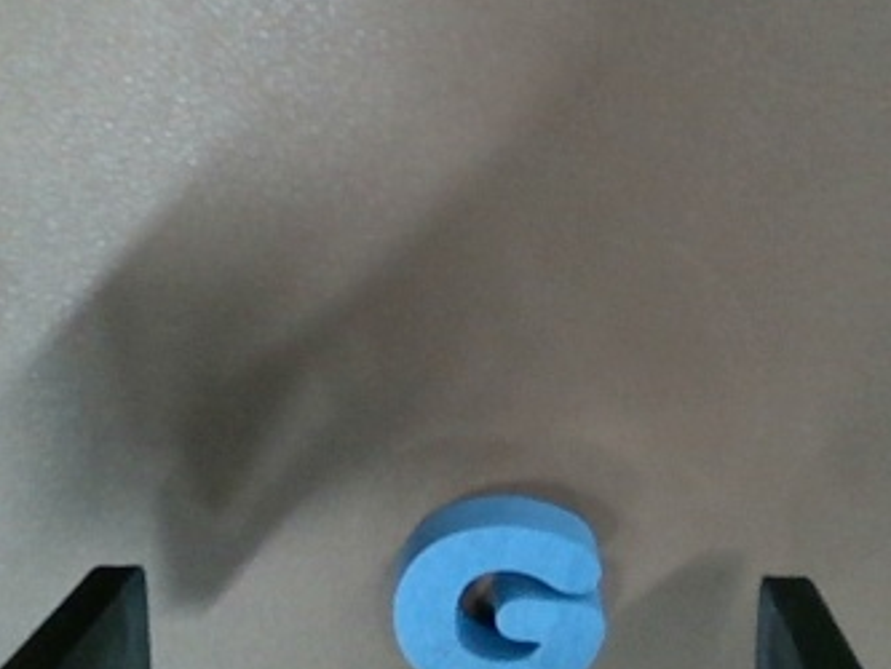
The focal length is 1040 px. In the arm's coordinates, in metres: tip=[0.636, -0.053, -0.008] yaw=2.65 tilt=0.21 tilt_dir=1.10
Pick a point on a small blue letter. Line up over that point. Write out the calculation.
Small blue letter: pixel (520, 643)
Spot straight below the gripper: (454, 625)
Gap right in the picture ≈ 0.011 m
Gap up in the picture ≈ 0.001 m
Picture right, in the arm's axes = (cos(yaw), sin(yaw)) = (cos(2.65), sin(2.65)) = (-0.882, 0.472)
Picture up, in the arm's axes = (-sin(yaw), cos(yaw)) = (-0.472, -0.882)
Move = gap right × picture right + gap up × picture up = 0.011 × (-0.882, 0.472) + 0.001 × (-0.472, -0.882) = (-0.010, 0.004) m
Target = tip + move = (0.636, -0.053) + (-0.010, 0.004) = (0.626, -0.049) m
Length of the move = √((-0.010)² + 0.004²) = 0.011 m
Already lined up (within 0.02 m)? 0.011 < 0.02, so yes
